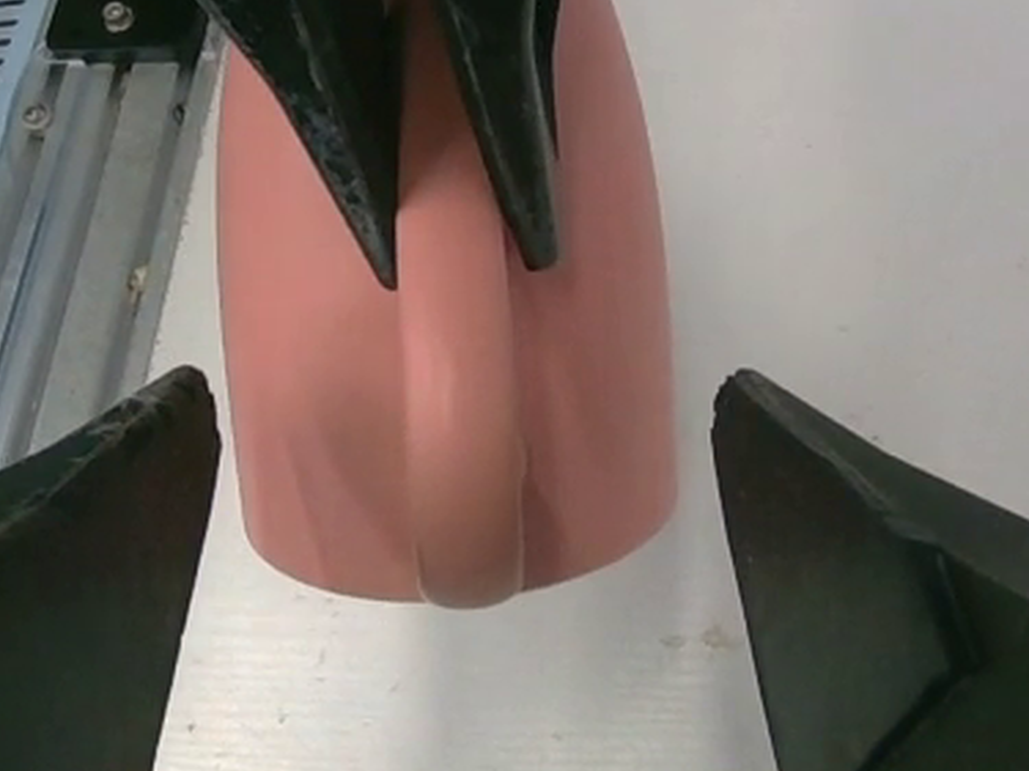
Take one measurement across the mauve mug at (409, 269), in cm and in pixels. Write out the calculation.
Physical size ≈ 7.3 cm
Edge pixels: (220, 282), (661, 254)
Size in the image = √((661 - 220)² + (282 - 254)²) = 442 px
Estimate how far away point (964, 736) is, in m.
0.075
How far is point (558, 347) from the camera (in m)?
0.152
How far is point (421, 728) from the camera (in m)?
0.323
